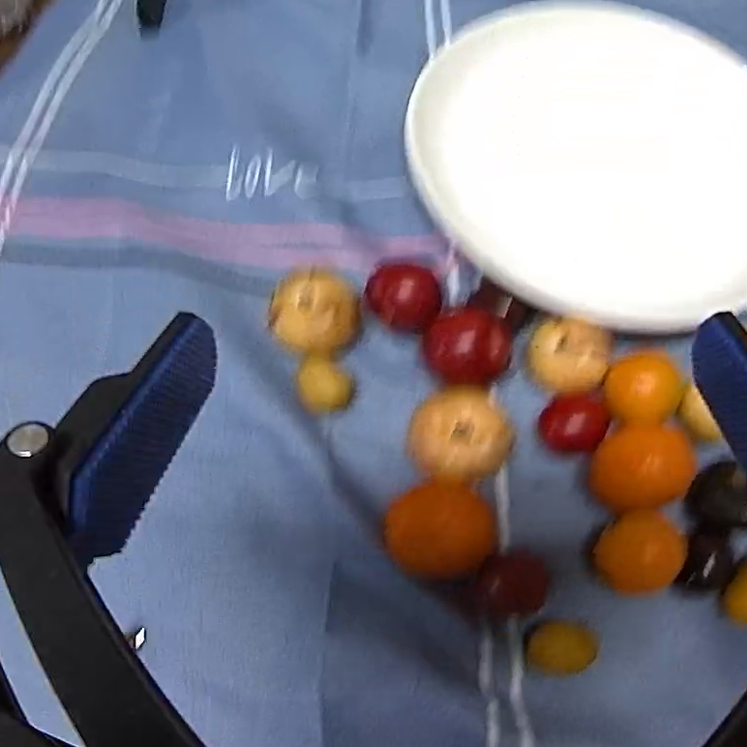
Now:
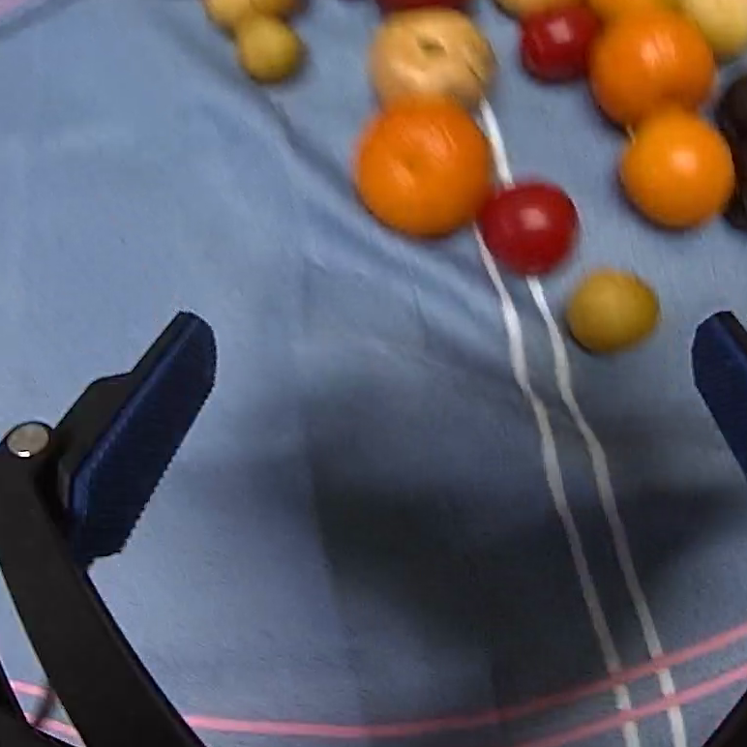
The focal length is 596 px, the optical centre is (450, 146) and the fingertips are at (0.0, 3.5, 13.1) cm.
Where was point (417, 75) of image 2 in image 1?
[447, 455]
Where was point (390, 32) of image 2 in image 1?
[429, 408]
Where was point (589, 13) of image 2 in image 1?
[602, 405]
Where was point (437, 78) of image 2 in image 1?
[463, 461]
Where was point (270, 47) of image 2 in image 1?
[325, 391]
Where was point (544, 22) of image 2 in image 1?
[562, 413]
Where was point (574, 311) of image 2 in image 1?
[534, 646]
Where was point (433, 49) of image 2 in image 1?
[463, 434]
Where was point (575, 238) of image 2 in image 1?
[547, 595]
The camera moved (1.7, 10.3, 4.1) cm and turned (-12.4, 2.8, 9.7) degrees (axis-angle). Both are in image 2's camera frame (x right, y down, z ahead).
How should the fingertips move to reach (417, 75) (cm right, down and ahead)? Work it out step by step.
Same point in image 1: (447, 455)
Lens distortion: too large to triangulate
Depth: about 20.8 cm
Right of the camera = (x - centre x) * depth / focal length = (417 - 450) * 20.8 / 596 = -1.2 cm
Down from the camera = (y - centre y) * depth / focal length = (75 - 146) * 20.8 / 596 = -2.5 cm
Offset = (right, down, depth) - fingertips = (-1.2, -2.5, 20.8) - (0.0, 3.5, 13.1) = (-1.2, -6.0, 7.7) cm
Would the fingertips close on that exact spot? no
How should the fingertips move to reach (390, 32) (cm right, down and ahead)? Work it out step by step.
Same point in image 1: (429, 408)
Lens distortion: too large to triangulate
Depth: about 21.7 cm
Right of the camera = (x - centre x) * depth / focal length = (390 - 450) * 21.7 / 596 = -2.2 cm
Down from the camera = (y - centre y) * depth / focal length = (32 - 146) * 21.7 / 596 = -4.2 cm
Offset = (right, down, depth) - fingertips = (-2.2, -4.2, 21.7) - (0.0, 3.5, 13.1) = (-2.2, -7.7, 8.6) cm
Would the fingertips close on that exact spot? no
